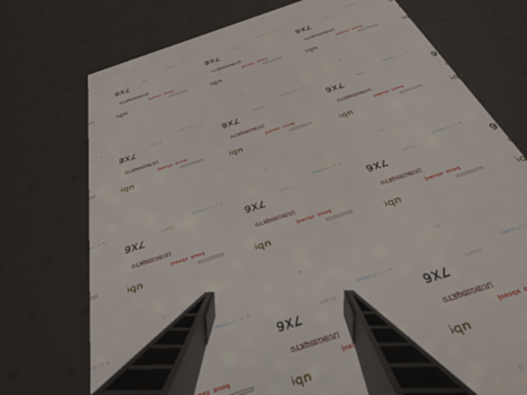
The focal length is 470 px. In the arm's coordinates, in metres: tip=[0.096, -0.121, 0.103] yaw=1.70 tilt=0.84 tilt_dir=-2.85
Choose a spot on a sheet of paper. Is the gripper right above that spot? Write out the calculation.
Sheet of paper: pixel (305, 203)
Going straight down, the gripper lands at: (292, 332)
Offset right in the picture ≈ 0.009 m
Offset up in the picture ≈ 0.062 m
Picture right, in the arm's axes = (cos(yaw), sin(yaw)) = (cos(1.70), sin(1.70)) = (-0.129, 0.992)
Picture up, in the arm's axes = (-sin(yaw), cos(yaw)) = (-0.992, -0.129)
Move = offset right × picture right + offset up × picture up = 0.009 × (-0.129, 0.992) + 0.062 × (-0.992, -0.129) = (-0.063, 0.001) m
Goal = tip + move = (0.096, -0.121) + (-0.063, 0.001) = (0.033, -0.120) m
Length of the move = √((-0.063)² + 0.001²) = 0.063 m
Lined up (within 0.02 m)? 0.063 ≥ 0.02, so no
